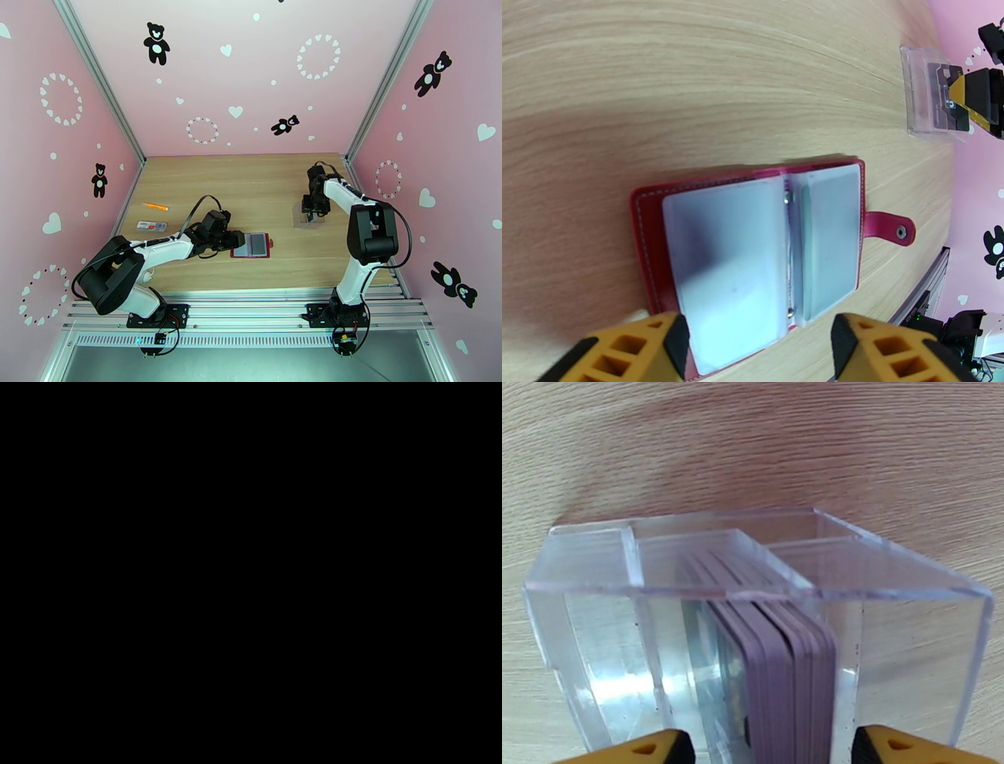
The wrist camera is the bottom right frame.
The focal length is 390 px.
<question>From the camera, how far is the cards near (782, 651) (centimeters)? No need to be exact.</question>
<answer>6 cm</answer>
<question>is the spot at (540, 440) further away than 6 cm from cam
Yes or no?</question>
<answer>Yes</answer>
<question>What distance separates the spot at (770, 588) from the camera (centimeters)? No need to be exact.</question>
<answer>7 cm</answer>
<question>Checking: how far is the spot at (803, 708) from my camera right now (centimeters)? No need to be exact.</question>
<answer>6 cm</answer>
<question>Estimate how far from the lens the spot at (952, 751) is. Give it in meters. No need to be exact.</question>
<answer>0.07 m</answer>
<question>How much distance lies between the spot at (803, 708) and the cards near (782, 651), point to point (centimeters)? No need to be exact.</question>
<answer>1 cm</answer>
